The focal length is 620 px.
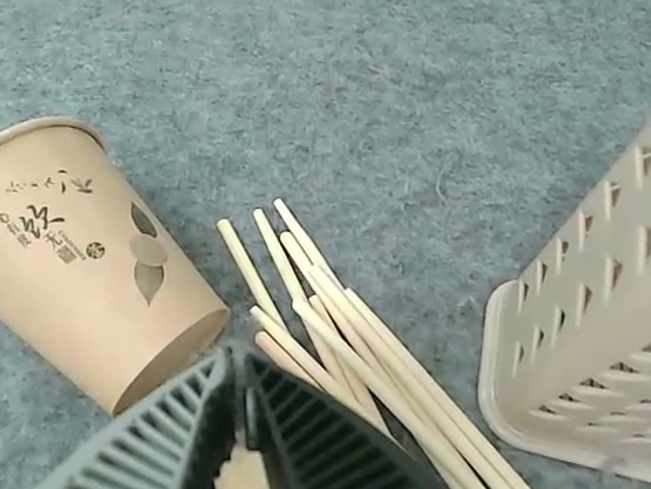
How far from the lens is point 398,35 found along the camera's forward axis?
32.6 centimetres

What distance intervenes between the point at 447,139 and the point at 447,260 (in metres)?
0.06

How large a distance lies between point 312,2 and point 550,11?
4.99 inches

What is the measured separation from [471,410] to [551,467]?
1.35 inches

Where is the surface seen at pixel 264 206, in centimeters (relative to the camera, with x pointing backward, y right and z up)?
(-28.1, -2.8, 1.7)

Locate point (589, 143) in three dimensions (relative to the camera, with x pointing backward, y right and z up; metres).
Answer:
(-0.313, 0.128, 0.049)

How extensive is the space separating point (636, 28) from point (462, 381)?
22.4 cm

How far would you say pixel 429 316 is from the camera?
0.866ft

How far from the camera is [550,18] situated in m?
0.34

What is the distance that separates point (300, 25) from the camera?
0.32m

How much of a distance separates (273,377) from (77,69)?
24.5 centimetres

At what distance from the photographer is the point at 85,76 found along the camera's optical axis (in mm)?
302

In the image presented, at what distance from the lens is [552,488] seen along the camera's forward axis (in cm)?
23.5

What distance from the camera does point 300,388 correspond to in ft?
0.37

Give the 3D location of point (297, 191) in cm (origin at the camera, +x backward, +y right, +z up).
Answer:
(-28.3, -1.3, 2.4)

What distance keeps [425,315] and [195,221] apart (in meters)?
0.11

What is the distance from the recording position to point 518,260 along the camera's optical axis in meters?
0.28

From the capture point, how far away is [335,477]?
91mm

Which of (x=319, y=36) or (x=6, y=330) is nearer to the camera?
(x=6, y=330)
